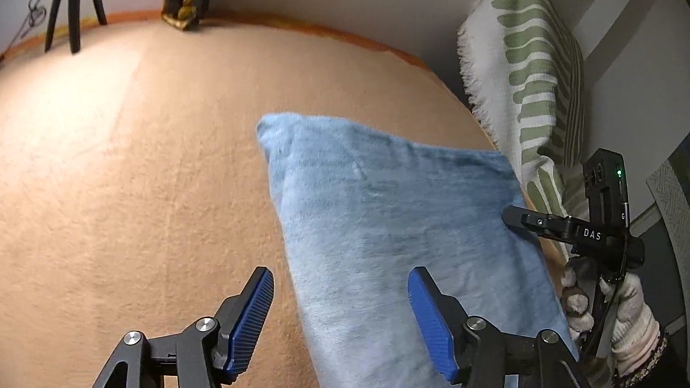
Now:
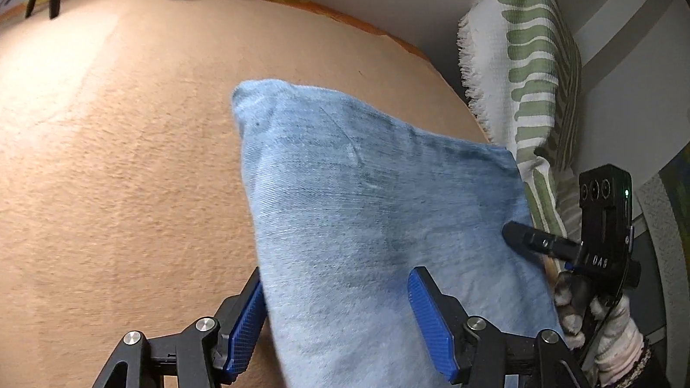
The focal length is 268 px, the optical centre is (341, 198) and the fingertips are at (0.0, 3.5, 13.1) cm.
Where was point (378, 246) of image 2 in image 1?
[381, 241]
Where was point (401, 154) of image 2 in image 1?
[400, 166]
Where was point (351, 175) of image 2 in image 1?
[356, 187]
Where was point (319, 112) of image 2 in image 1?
[329, 138]
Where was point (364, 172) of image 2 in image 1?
[367, 184]
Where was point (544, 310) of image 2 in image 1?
[545, 299]
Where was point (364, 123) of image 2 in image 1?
[366, 143]
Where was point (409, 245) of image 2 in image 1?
[410, 239]
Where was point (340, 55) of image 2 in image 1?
[345, 75]
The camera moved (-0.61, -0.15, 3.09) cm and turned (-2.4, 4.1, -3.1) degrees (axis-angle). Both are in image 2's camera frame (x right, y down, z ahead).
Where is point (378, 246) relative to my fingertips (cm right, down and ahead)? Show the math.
In image 1: (381, 241)
Lens distortion: small
Without the rotation = (381, 241) rotated by (2.4, -4.1, 3.1) degrees = (359, 231)
Disparity in x = 359 - 378 = -19 px
Pixels from centre = 359 - 341 = 18 px
Depth = (focal length * move right - pixels from centre * move ahead) / disparity = (268 * (-0.61) - 18 * 3.09) / (-19) = (-163.48 - 55.62) / (-19) = -219.1 / (-19) = 11.5 cm
Right of the camera = (x - centre x) * depth / focal length = (378 - 341) * 11.5 / 268 = 1.6 cm
Down from the camera = (y - centre y) * depth / focal length = (246 - 198) * 11.5 / 268 = 2.1 cm
From the fingertips = (right, down, depth) - fingertips = (1.6, 2.1, 11.5) - (0.0, 3.5, 13.1) = (1.6, -1.4, -1.6) cm
Between the fingers? maybe
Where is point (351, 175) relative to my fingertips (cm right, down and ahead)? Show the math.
In image 1: (356, 187)
Lens distortion: small
Without the rotation = (356, 187) rotated by (2.4, -4.1, 3.1) degrees = (338, 176)
Disparity in x = 338 - 351 = -13 px
Pixels from centre = 338 - 341 = -3 px
Depth = (focal length * move right - pixels from centre * move ahead) / disparity = (268 * (-0.61) - (-3) * 3.09) / (-13) = (-163.48 - (-9.27)) / (-13) = -154.21 / (-13) = 11.9 cm
Right of the camera = (x - centre x) * depth / focal length = (351 - 341) * 11.9 / 268 = 0.4 cm
Down from the camera = (y - centre y) * depth / focal length = (175 - 198) * 11.9 / 268 = -1.0 cm
From the fingertips = (right, down, depth) - fingertips = (0.4, -1.0, 11.9) - (0.0, 3.5, 13.1) = (0.4, -4.5, -1.2) cm
Between the fingers? no
